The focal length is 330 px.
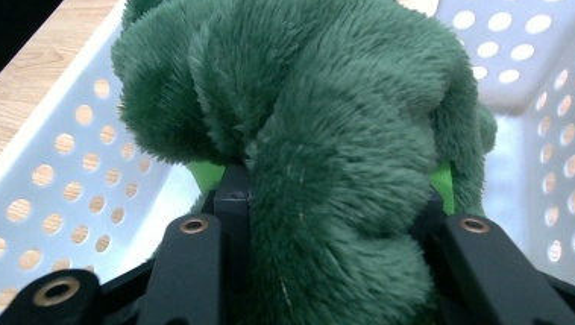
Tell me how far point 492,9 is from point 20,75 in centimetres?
34.6

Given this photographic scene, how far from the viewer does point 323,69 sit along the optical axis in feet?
0.231

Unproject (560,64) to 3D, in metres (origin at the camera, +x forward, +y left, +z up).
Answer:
(0.146, -0.123, 0.044)

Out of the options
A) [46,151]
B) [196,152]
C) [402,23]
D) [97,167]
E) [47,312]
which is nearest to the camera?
[47,312]

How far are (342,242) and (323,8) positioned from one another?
2.01 inches

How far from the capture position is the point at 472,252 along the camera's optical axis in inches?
2.54

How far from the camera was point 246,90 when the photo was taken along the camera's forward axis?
0.077 meters

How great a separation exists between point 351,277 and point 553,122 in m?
0.145

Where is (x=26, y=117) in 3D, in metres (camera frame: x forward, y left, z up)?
(0.251, 0.201, 0.034)

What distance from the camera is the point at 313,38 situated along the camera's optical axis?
7.4cm

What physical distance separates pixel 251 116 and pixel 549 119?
14.9cm

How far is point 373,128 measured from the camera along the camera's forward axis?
0.067 metres

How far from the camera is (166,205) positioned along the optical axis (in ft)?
0.618

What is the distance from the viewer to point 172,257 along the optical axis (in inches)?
2.48

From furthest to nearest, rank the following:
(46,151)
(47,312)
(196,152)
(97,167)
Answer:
1. (97,167)
2. (46,151)
3. (196,152)
4. (47,312)

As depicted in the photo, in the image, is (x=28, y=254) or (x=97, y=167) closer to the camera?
(x=28, y=254)

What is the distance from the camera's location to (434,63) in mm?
71

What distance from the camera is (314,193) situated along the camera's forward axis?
0.066 meters

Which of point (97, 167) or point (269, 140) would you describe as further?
point (97, 167)

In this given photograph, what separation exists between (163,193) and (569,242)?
0.629 feet

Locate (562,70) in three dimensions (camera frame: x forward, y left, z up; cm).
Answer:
(14.5, -12.3, 4.1)

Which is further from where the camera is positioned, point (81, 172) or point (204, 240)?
point (81, 172)

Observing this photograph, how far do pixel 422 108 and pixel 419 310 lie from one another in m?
0.041
